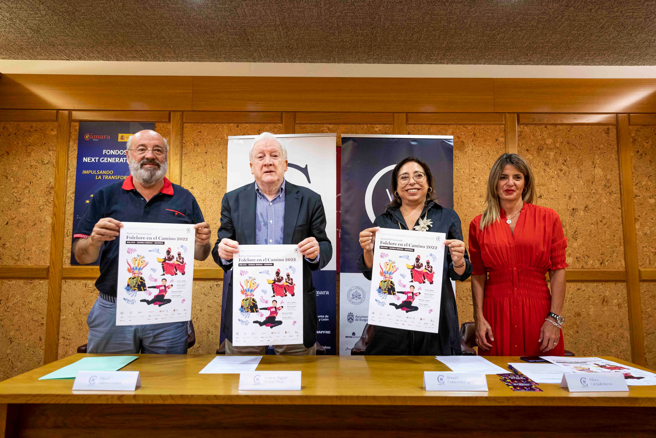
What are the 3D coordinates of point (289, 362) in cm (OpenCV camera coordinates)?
(-18, 68, 173)

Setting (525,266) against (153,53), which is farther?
(153,53)

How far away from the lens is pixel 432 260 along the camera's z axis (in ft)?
6.04

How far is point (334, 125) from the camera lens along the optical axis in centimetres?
385

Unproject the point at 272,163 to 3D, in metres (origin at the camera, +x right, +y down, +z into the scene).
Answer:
(-0.34, -0.34, 2.19)

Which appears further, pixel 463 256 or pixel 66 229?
pixel 66 229

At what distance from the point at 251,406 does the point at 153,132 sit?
5.92 feet

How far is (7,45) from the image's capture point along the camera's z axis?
3.78 meters

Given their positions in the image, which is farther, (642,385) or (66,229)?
(66,229)

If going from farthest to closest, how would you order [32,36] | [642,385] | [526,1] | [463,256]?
1. [32,36]
2. [526,1]
3. [463,256]
4. [642,385]

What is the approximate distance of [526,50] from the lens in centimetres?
384

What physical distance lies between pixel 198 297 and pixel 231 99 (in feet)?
6.84

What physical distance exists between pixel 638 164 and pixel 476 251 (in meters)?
2.82

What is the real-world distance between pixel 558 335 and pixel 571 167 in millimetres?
2355

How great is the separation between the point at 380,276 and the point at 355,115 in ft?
7.92

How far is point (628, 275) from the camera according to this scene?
3713mm

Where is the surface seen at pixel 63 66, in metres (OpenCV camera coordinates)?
(-2.97, -1.71, 4.09)

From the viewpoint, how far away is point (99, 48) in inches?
151

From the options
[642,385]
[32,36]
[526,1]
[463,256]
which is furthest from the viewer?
[32,36]

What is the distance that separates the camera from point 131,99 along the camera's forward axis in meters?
3.81

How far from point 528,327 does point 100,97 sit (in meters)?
4.39

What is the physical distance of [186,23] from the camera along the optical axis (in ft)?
11.1

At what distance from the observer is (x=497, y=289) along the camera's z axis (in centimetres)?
226
